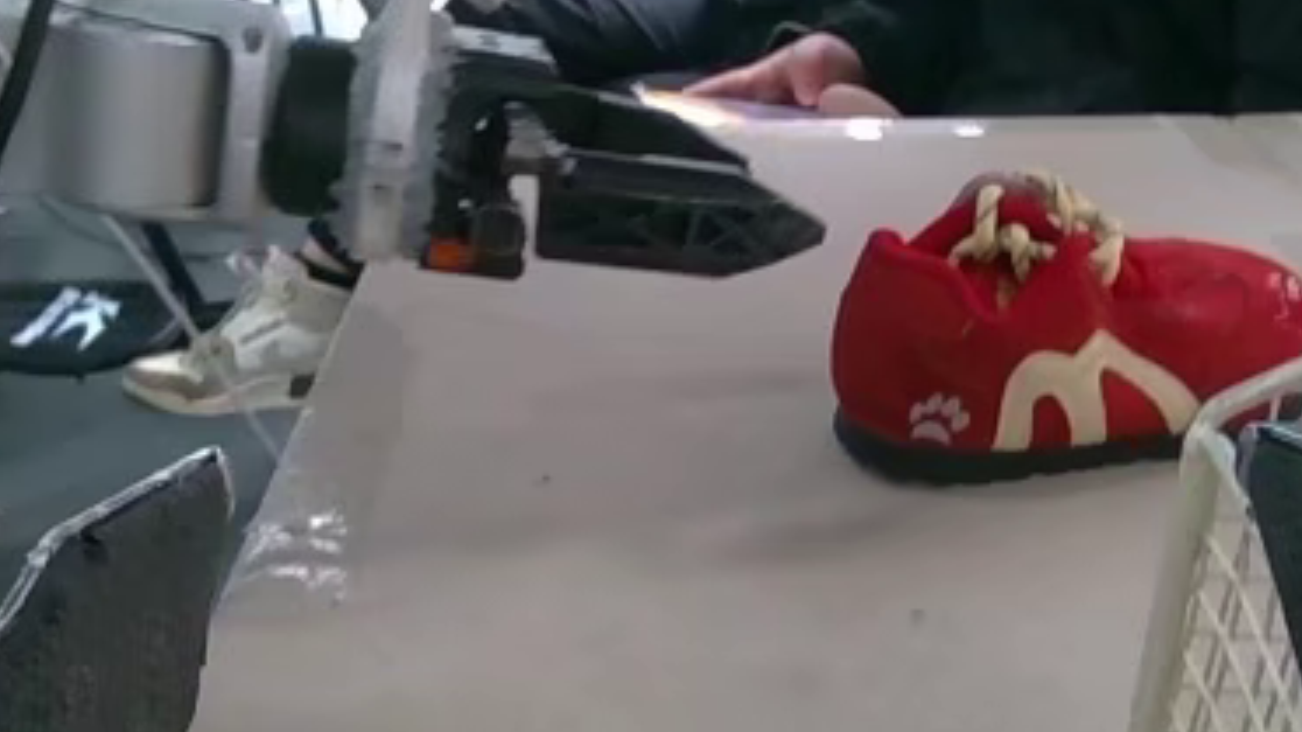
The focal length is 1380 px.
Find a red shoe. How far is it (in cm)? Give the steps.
Location: (1020, 344)
Edges: (1063, 188), (1093, 463)
Size in the image = √((1093 - 1063)² + (463 - 188)²) = 277 px
Physical size ≈ 7.9 cm
Depth = focal length · physical size / size in the image = 1380 · 7.9 / 277 = 39.4 cm
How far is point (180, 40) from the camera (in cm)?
33.9
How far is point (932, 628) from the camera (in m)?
0.34
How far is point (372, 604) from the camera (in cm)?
34.6
